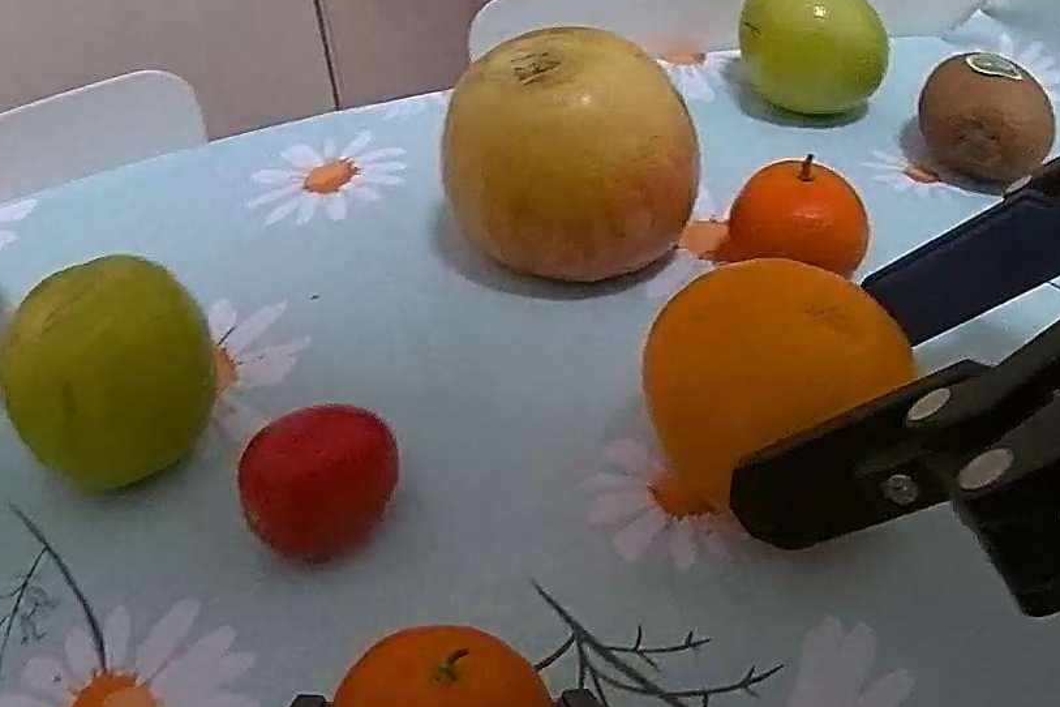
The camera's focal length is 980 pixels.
After setting the jaws for the red fruit near (316, 478) and then reaching for the big yellow apple near (570, 154), is the jaw gap too wide or too narrow?

too narrow

Reading the image from its right edge, does the big yellow apple near (570, 154) come later than the green apple near (106, 369)?

no

If I'm looking into the lens and want the kiwi moved next to the green apple near (106, 369), do I move it to my left or right?

right

Suppose the kiwi and the big yellow apple near (570, 154) swapped spots. In the image, which side of the big yellow apple near (570, 154) would the kiwi then be on: left or right?

left

Suppose the big yellow apple near (570, 154) and the red fruit near (316, 478) traded containers that were each made to measure. Which would end up with spare room, the big yellow apple near (570, 154) or the red fruit near (316, 478)?

the red fruit

Scanning this image left to right, as in English, would you reach the red fruit near (316, 478) after or before the centre?

before

